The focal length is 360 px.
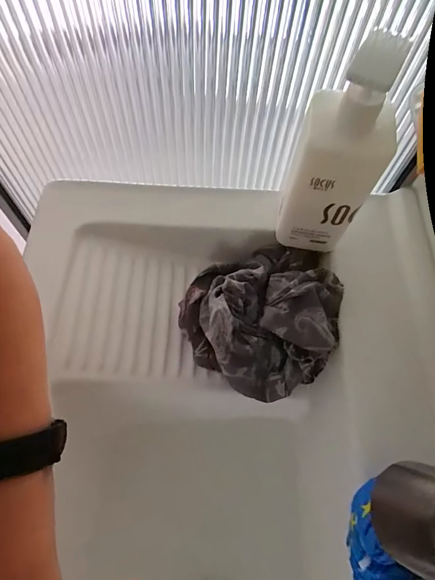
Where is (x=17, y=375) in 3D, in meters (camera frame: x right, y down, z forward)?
(-0.117, 0.050, 0.211)

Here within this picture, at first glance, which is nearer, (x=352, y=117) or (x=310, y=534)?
(x=352, y=117)

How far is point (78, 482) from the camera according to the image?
1.449 feet

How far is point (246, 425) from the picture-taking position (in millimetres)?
503

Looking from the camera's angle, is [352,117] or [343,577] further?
[343,577]

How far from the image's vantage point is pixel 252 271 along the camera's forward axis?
1.473ft

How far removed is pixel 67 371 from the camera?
15.87 inches

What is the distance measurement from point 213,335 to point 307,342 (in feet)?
0.344

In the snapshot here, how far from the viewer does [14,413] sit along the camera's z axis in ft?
0.684

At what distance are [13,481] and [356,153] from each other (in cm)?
34.7

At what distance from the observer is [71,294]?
0.443 metres

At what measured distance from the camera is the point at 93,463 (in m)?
0.454

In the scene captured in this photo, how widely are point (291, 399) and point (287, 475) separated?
0.318 ft

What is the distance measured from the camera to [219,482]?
481 mm

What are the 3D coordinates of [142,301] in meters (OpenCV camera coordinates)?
(-0.097, 0.015, 0.468)

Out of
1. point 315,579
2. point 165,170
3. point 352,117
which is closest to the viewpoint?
point 352,117

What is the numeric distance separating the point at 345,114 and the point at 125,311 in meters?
0.322

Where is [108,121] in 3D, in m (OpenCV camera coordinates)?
(-0.167, -0.259, 0.557)

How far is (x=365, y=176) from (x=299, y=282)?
135 mm

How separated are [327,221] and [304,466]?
1.049 ft

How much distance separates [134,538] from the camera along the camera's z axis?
436 millimetres

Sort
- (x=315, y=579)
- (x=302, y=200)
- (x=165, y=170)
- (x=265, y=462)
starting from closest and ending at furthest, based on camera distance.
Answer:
(x=302, y=200)
(x=315, y=579)
(x=265, y=462)
(x=165, y=170)

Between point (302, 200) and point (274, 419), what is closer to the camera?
point (302, 200)
